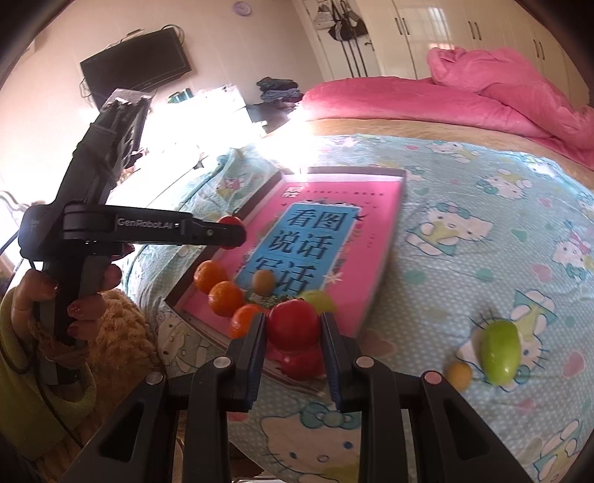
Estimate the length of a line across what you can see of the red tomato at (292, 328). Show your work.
True size ≈ 2.7 cm
Edges: (286, 301), (299, 353)
Size in the image = sqrt((299 - 286)^2 + (353 - 301)^2) = 54 px
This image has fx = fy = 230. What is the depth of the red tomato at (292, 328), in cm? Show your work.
Depth = focal length * true size / size in the image = 230 * 2.7 / 54 = 11.5 cm
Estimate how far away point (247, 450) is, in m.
0.154
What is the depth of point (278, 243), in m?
0.297
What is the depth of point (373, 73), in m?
2.175
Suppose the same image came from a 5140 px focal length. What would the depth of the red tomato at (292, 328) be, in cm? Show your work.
Depth = focal length * true size / size in the image = 5140 * 2.7 / 54 = 257.0 cm
